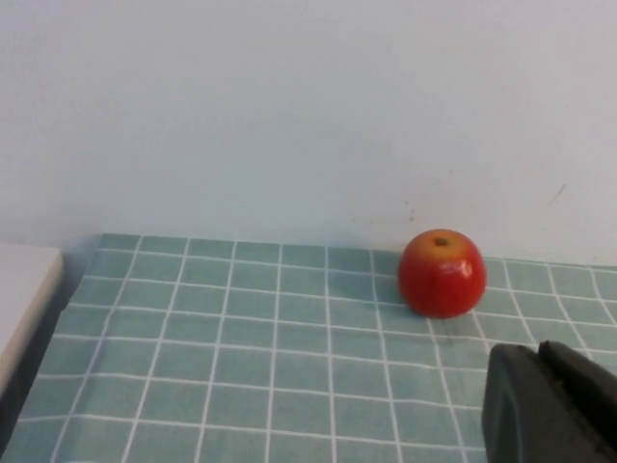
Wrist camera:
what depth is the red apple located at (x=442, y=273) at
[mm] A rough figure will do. approximately 506 millimeters
